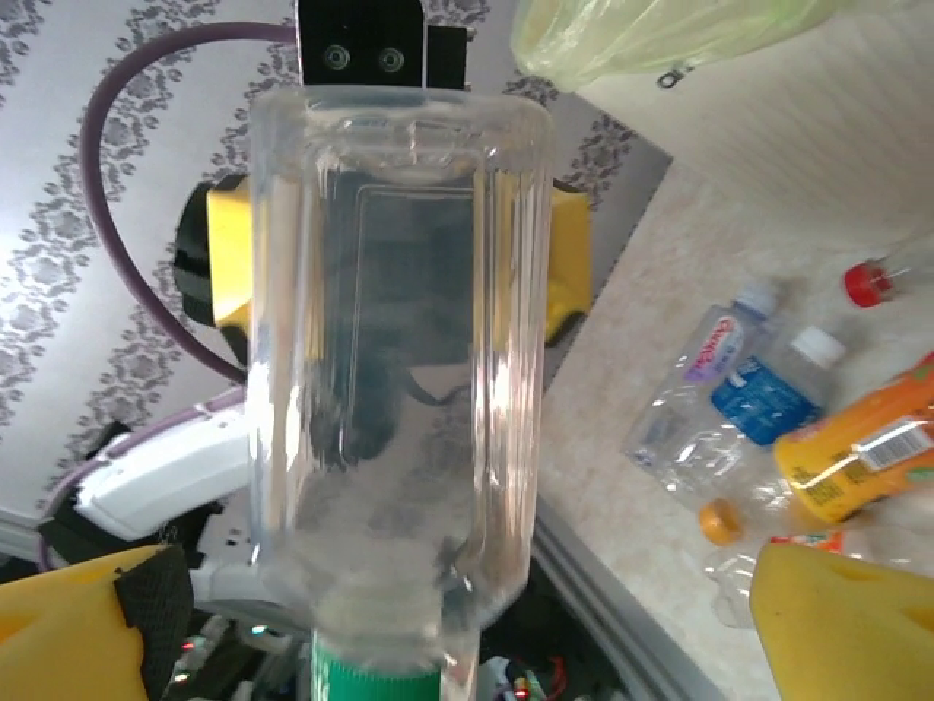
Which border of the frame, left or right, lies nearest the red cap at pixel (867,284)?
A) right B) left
A) right
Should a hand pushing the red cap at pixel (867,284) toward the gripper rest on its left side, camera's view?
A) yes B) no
B) no
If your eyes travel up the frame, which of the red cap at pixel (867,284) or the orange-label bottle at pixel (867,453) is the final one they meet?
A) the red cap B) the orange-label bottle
A) the red cap
